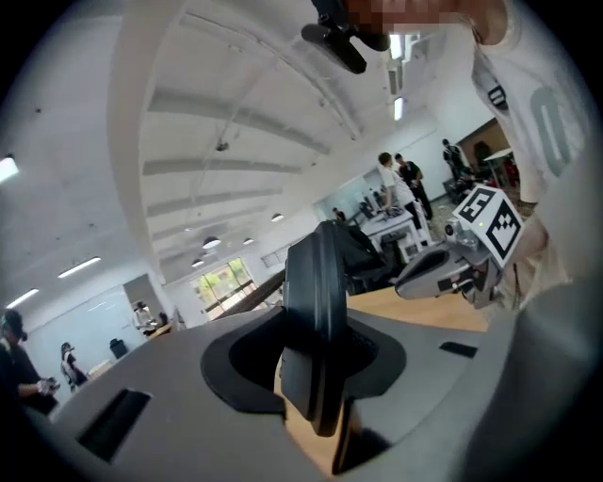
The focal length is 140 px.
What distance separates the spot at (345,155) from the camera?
507.7 cm.
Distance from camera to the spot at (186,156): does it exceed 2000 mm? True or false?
True.
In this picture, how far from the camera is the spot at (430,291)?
15.5 cm.
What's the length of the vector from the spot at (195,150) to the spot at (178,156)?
41.4 cm.
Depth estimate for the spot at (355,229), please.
148.8 cm.
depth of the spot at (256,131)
297.1 cm.
